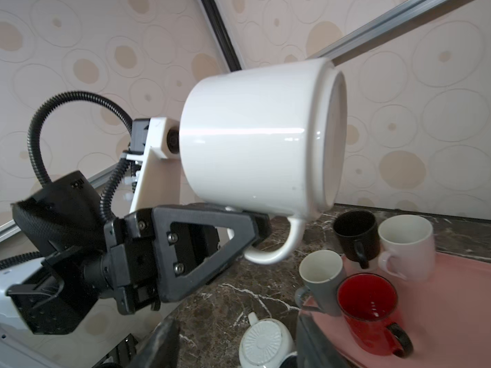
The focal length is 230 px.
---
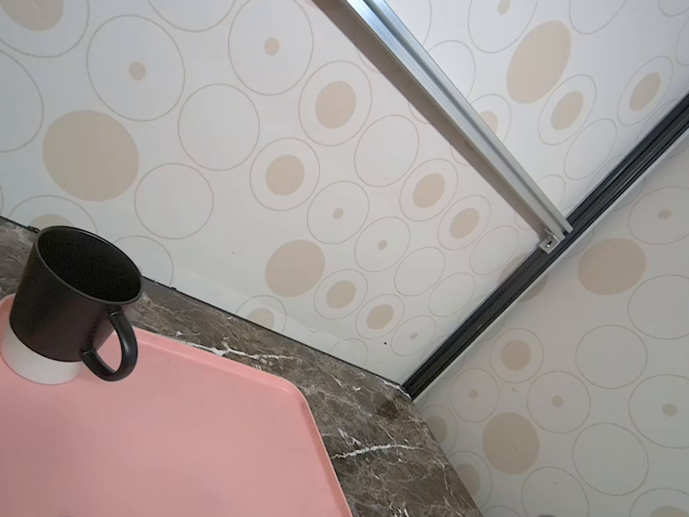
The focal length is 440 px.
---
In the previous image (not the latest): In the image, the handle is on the right.
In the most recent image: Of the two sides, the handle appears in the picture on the left.
